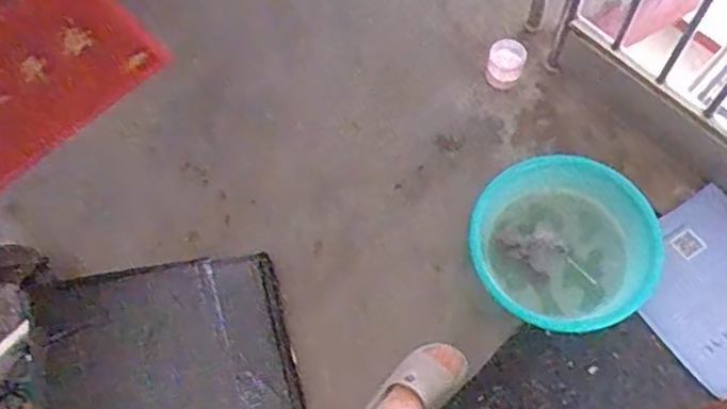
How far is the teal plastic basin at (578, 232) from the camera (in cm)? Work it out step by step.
Endpoints: (468, 247), (664, 247)
Physical span ≈ 40.7 cm
Span in the image = 664 − 468 = 196 px
Focal length ≈ 690 px
Depth = focal length × physical span ÷ span in the image = 690 × 40.7 ÷ 196 = 143.3 cm
